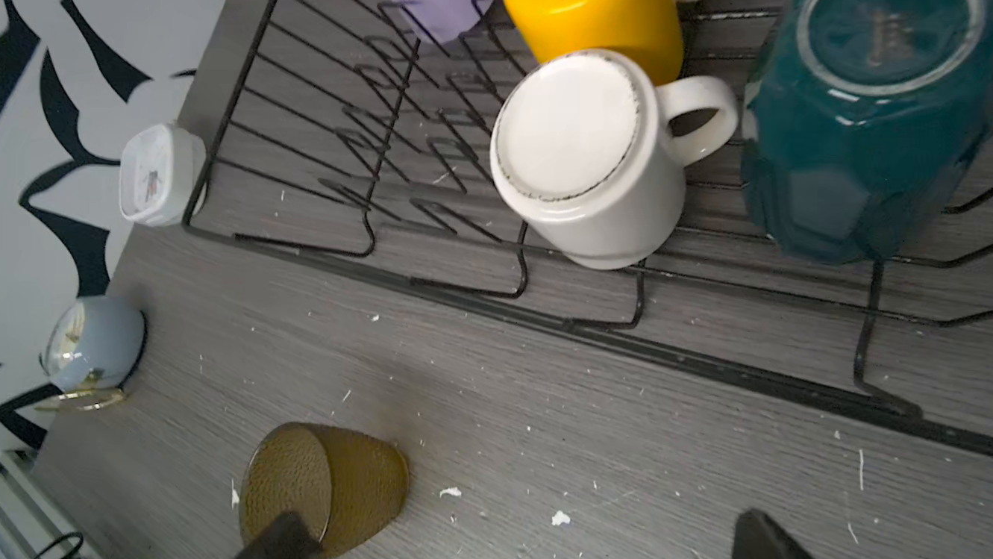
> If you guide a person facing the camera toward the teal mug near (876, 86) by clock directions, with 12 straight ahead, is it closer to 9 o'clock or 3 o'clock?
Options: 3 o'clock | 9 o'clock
9 o'clock
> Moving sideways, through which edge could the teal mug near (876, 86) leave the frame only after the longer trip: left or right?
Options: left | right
left
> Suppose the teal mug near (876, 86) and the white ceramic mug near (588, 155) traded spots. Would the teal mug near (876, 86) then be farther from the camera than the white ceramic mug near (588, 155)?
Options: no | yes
yes
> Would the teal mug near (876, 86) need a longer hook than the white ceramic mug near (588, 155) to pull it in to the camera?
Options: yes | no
no
